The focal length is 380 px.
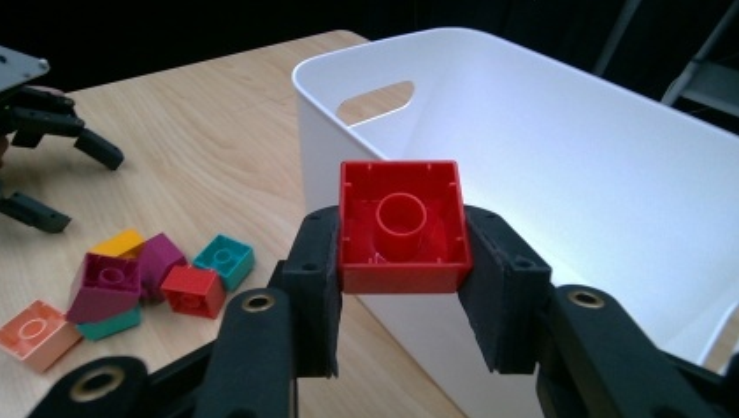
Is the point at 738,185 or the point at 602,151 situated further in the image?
the point at 602,151

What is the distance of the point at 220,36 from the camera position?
1.018 meters

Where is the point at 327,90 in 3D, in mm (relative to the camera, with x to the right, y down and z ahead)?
(-29, -82, 263)

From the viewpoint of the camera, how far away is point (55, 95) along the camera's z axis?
33.8 centimetres

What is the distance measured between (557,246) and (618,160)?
0.091 m

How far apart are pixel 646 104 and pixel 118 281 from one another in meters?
0.352

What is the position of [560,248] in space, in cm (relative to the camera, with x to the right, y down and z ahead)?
(16.2, 3.4, 32.4)

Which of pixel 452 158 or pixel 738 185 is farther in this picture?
pixel 452 158

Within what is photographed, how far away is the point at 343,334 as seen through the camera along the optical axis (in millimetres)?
269

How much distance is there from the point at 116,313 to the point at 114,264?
1.28 inches

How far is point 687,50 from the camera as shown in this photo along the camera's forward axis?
1672 mm

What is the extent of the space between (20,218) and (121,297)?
0.445 feet

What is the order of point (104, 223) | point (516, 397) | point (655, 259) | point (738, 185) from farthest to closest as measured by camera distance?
point (104, 223) > point (655, 259) > point (738, 185) > point (516, 397)

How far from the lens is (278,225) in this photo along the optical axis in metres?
0.338

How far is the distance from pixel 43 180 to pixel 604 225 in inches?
19.26

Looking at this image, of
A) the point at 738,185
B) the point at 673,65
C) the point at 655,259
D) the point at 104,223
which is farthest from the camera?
the point at 673,65

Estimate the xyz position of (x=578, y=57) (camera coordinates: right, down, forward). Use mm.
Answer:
(1090, -793, 1982)

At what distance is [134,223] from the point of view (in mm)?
325

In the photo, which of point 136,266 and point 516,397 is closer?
point 516,397

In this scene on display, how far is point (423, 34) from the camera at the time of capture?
0.294 meters

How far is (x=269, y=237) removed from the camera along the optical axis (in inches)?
12.88

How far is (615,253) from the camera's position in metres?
0.288

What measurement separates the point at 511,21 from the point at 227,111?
142.7 cm
